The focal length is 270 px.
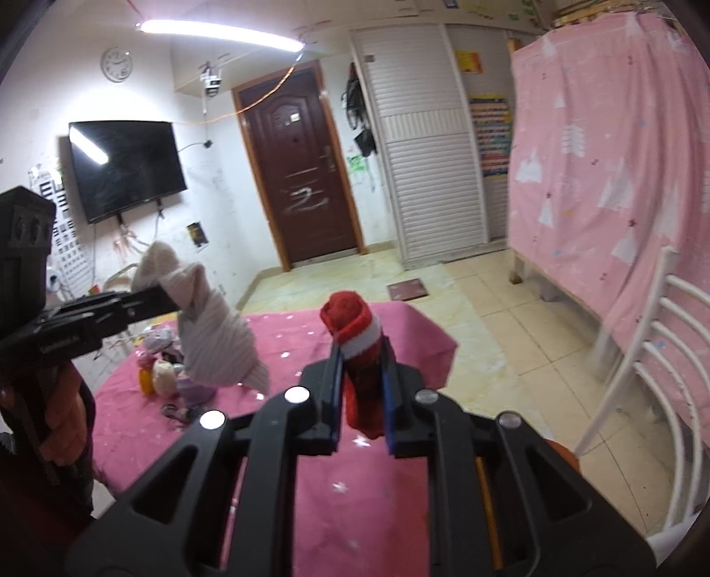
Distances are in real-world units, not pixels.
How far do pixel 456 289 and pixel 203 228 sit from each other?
1.973 metres

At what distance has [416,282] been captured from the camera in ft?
6.610

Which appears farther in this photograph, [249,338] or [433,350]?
[433,350]

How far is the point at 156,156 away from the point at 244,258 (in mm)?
1438

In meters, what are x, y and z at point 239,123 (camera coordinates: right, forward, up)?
(-1.175, 2.163, 1.532)

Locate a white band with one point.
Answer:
(355, 342)

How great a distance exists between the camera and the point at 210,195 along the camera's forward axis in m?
2.056

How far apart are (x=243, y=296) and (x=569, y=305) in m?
2.537

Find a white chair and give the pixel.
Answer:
(652, 355)

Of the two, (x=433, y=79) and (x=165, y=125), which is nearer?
(x=165, y=125)

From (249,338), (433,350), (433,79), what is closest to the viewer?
(249,338)

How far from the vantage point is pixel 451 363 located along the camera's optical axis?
513 mm

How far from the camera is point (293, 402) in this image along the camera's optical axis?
7.5cm

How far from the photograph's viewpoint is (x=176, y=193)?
1572mm

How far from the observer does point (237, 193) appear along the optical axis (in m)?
2.467

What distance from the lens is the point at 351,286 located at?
2207 millimetres

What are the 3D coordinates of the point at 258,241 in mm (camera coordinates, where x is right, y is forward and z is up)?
(-1057, 2701, 406)

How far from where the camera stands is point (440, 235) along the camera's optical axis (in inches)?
83.27

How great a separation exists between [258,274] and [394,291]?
158.9 centimetres
